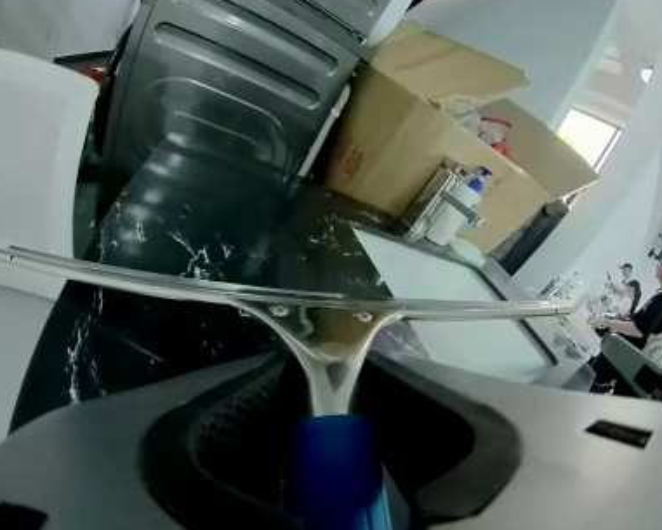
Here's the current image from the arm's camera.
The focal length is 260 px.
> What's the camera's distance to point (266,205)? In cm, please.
30.9
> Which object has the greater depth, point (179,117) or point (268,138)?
point (268,138)
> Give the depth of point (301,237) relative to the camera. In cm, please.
29.4
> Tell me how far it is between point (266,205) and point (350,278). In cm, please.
13.4
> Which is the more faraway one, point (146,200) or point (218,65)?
point (218,65)
